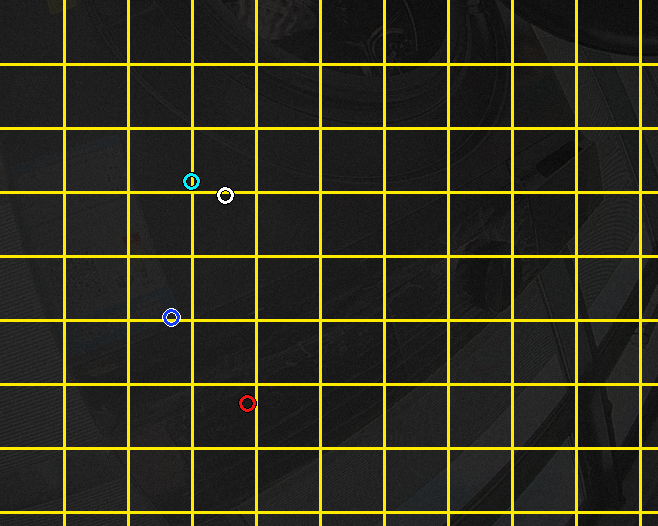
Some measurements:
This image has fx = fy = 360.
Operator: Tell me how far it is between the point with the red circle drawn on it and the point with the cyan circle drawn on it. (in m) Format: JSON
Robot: {"answer_m": 0.133}
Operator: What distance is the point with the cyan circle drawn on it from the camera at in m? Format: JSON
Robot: {"answer_m": 0.202}
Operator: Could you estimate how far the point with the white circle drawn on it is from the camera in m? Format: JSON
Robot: {"answer_m": 0.211}
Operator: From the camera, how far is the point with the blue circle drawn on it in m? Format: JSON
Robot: {"answer_m": 0.197}
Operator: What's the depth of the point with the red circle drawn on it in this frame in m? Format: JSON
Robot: {"answer_m": 0.208}
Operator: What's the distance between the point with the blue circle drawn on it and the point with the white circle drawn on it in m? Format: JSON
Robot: {"answer_m": 0.077}
